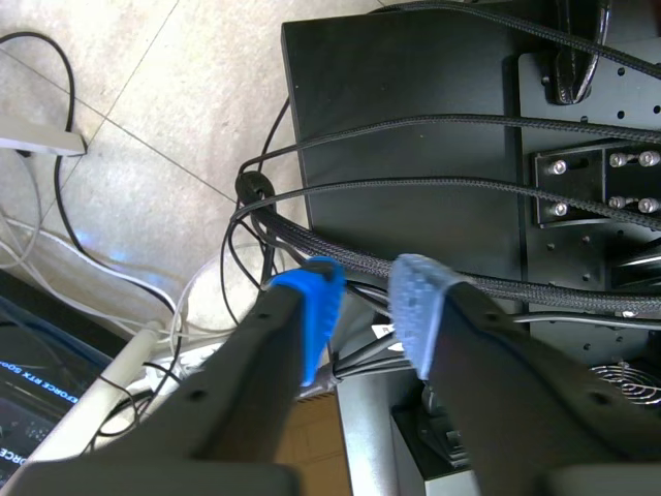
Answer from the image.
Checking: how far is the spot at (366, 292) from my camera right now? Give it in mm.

Approximately 282 mm.

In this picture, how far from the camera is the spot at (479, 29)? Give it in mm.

278 mm.

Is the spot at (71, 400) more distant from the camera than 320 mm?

yes

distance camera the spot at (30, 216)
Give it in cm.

About 74.1 cm.

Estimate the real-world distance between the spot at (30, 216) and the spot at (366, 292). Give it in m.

That's roughly 0.748 m.

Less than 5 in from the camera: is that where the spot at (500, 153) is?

no

